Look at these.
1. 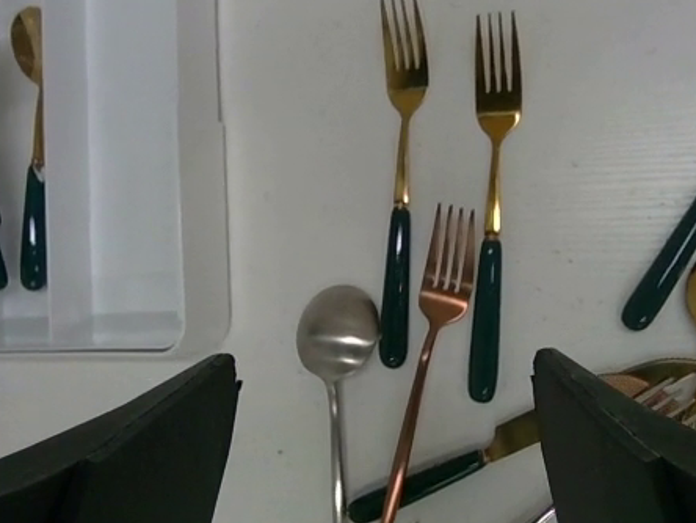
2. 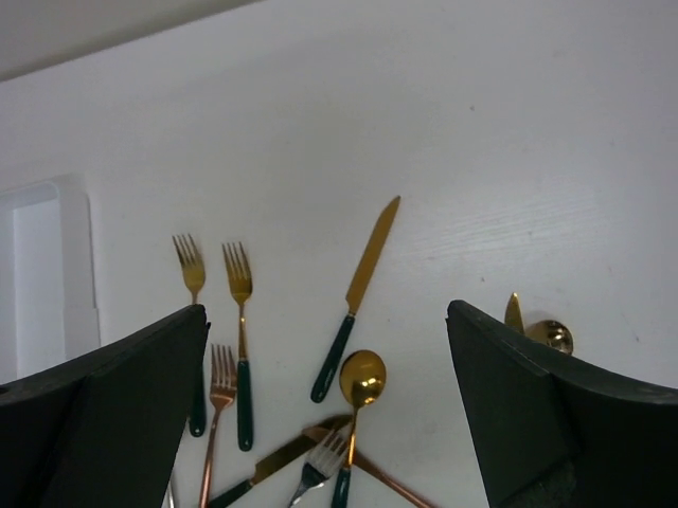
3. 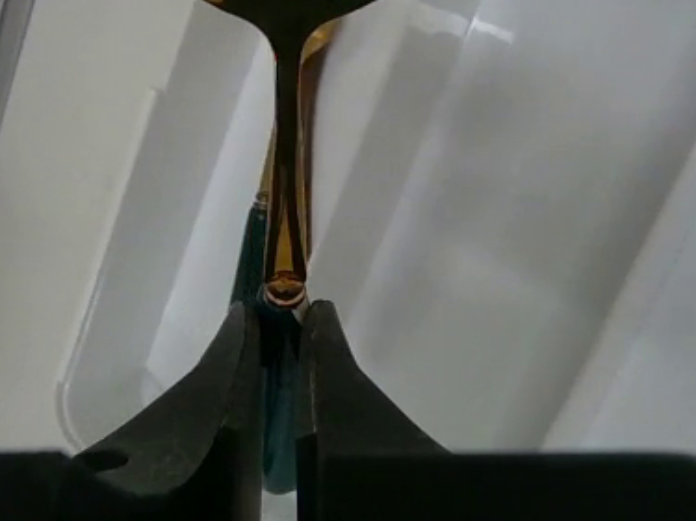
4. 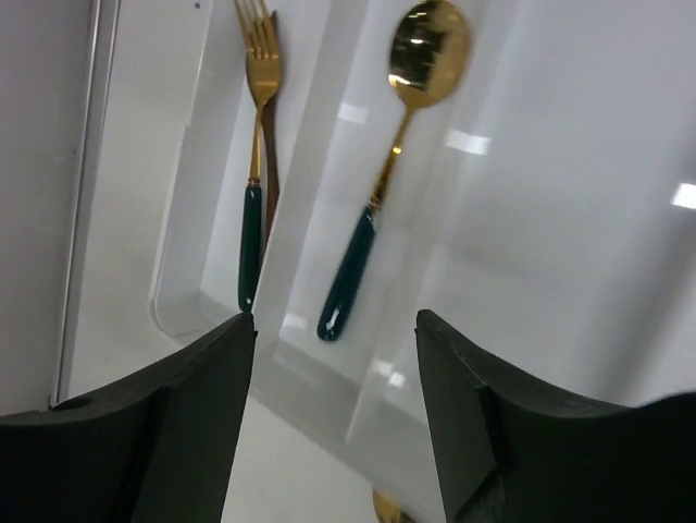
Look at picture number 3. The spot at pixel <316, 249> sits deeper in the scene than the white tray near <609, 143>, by six centimetres.
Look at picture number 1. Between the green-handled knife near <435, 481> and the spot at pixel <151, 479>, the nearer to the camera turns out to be the spot at pixel <151, 479>.
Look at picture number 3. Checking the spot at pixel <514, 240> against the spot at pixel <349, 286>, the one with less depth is the spot at pixel <514, 240>.
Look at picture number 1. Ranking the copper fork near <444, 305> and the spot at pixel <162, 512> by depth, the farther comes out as the copper fork near <444, 305>.
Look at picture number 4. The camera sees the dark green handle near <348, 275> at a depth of twenty-four centimetres.
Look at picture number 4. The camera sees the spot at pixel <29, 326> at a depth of fifty-two centimetres.
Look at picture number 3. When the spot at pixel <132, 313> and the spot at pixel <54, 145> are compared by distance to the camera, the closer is the spot at pixel <132, 313>.
